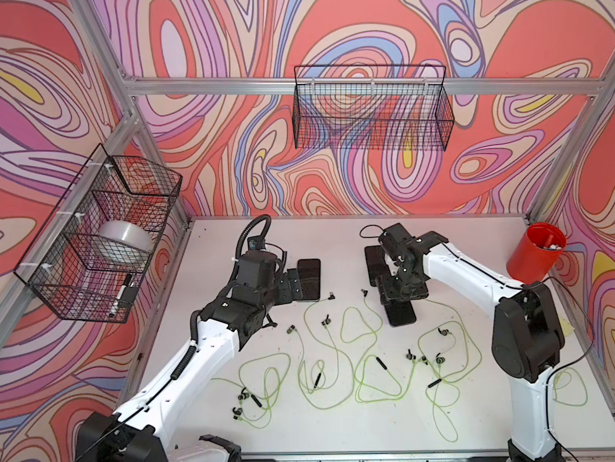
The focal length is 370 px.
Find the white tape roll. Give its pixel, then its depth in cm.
(121, 239), 74.3 cm
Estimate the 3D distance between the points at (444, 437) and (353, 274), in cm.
47.8
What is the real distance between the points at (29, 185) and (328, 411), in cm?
74.5
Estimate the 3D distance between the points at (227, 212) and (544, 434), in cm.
106.8
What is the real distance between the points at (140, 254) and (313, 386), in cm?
48.0
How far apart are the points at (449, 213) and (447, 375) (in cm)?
59.1
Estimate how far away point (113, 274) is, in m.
0.772
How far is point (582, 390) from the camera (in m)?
0.868
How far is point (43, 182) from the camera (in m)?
0.678
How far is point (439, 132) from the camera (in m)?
0.915
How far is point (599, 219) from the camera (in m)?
0.948
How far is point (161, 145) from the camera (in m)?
1.039
